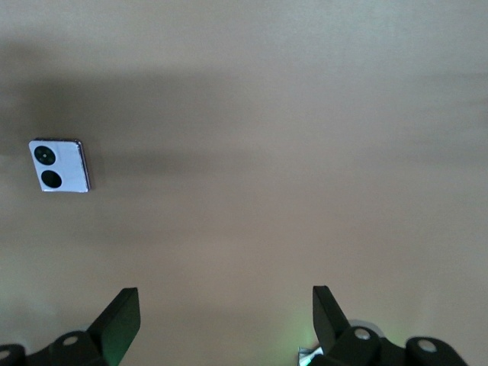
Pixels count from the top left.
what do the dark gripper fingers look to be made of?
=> They look like black plastic or black-coated metal.
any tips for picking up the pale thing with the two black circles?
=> Grip it lightly by its edges and keep the fingers off the black circles.
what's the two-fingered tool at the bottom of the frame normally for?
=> It's for grasping and holding objects between its fingers.
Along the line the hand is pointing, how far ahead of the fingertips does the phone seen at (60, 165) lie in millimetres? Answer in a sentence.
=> The along-axis distance from the fingertips to the phone seen at (60, 165) works out to 298 millimeters.
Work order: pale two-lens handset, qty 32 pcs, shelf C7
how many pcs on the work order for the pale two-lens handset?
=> 32 pcs
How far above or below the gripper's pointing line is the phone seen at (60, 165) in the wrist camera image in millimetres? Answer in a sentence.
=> On the wrist cam picture, the phone seen at (60, 165) is away from where the fingers aim, vertically, by 55 millimeters up.
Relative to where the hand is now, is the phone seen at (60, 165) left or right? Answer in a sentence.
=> Measured against the claw, the phone seen at (60, 165) lies left.
